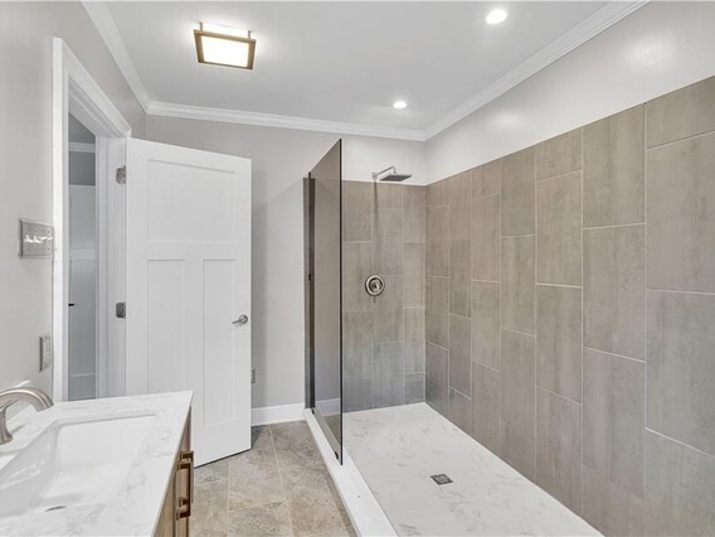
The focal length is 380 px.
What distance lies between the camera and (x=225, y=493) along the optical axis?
216 cm

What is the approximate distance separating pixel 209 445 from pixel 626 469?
7.54 feet

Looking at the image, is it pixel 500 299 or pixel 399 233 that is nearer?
pixel 500 299

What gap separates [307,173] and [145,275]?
4.98ft

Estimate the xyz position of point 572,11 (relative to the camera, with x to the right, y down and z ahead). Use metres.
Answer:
(1.00, -1.19, 1.80)

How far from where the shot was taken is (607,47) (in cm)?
182

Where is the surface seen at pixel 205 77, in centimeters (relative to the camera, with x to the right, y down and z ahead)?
(-97, -121, 241)

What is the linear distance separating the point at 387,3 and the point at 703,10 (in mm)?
1211

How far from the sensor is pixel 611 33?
1798 millimetres

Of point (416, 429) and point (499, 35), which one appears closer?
point (499, 35)

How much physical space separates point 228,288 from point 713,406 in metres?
2.47

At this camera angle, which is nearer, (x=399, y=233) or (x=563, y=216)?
(x=563, y=216)

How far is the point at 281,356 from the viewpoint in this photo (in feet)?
10.3

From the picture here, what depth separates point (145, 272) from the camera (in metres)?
2.23

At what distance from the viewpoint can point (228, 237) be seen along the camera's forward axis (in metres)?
2.54

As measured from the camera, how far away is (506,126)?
8.15 ft

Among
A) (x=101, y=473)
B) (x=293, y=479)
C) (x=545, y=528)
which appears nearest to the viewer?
(x=101, y=473)

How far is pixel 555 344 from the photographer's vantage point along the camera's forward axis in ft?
6.88

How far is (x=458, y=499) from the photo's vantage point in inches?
83.5

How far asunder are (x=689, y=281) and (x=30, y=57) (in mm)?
2423

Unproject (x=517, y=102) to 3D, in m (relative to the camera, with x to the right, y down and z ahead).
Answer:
(0.99, -1.02, 2.39)

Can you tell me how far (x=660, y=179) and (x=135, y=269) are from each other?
262 cm

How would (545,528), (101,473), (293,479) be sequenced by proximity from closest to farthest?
(101,473) → (545,528) → (293,479)
